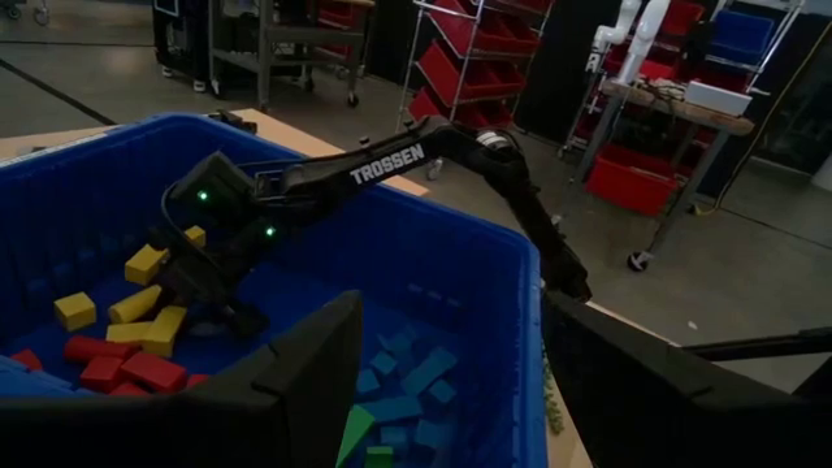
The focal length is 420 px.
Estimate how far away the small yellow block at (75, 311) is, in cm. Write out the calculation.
Real size ≈ 4.1 cm
Endpoints: (70, 295), (81, 327)
Size in the image = √((81 − 70)² + (327 − 295)²) = 34 px
Depth = focal length × real size / size in the image = 420 × 4.1 / 34 = 50.6 cm
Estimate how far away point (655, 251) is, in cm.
261.7
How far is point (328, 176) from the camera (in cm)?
50.0
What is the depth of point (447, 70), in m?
2.850
